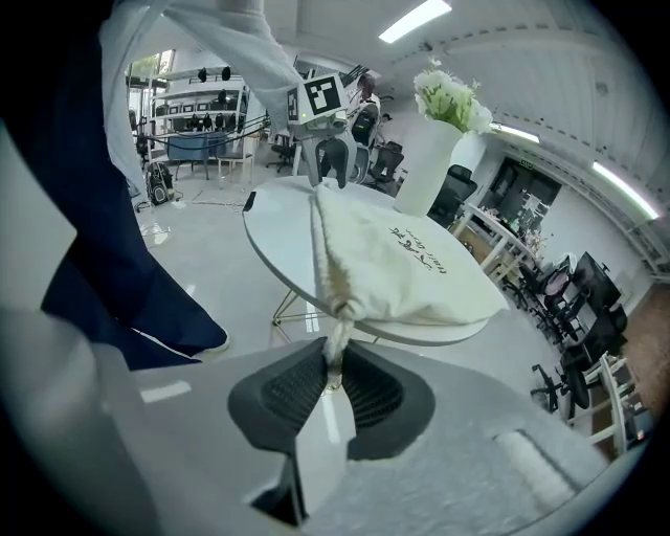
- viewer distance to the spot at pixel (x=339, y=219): 20.4 cm
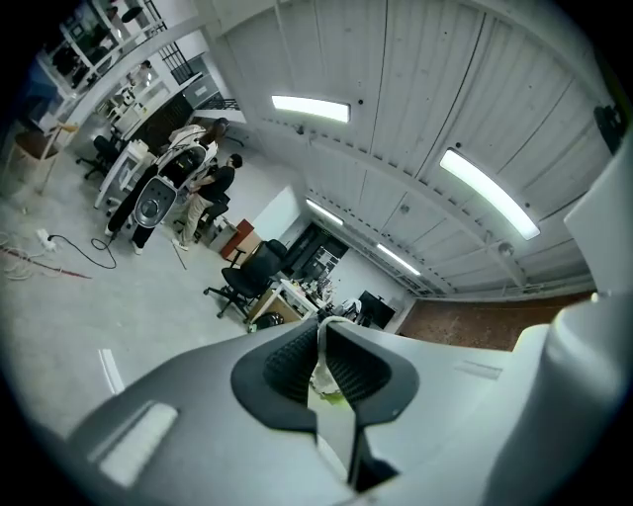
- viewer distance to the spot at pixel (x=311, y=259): 472.9 cm
